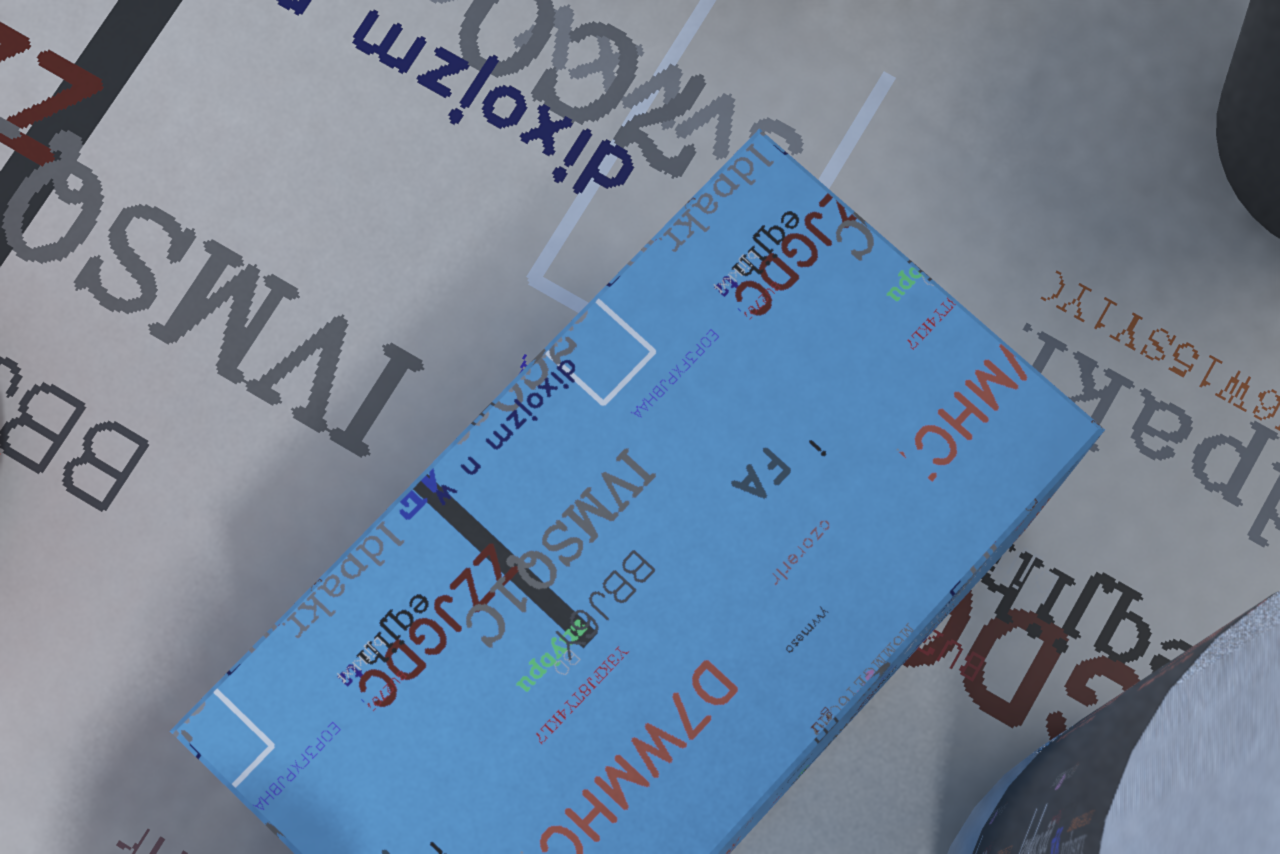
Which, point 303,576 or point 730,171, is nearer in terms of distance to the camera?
point 730,171

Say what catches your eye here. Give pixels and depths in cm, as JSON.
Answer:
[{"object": "box", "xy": [655, 553], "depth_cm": 33.4}]

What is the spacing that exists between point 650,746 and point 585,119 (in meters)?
0.14

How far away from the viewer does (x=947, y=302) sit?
0.34 metres

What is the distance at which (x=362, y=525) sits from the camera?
413 mm

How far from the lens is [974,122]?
430 mm

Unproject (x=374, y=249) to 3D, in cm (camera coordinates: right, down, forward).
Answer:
(-4.7, -3.2, 42.5)

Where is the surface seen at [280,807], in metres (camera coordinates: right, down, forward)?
(-0.049, 0.052, 0.326)

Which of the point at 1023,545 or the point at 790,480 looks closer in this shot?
the point at 790,480

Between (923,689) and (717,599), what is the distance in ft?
0.28

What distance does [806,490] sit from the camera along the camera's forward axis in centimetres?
33.6

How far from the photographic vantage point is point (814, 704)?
32.9cm

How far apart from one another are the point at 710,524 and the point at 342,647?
0.05 meters

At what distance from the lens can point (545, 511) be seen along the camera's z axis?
335 mm

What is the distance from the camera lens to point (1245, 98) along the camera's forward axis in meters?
0.40

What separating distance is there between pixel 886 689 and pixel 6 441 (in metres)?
0.16

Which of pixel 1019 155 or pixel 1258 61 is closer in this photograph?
pixel 1258 61

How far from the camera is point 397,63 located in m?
0.43
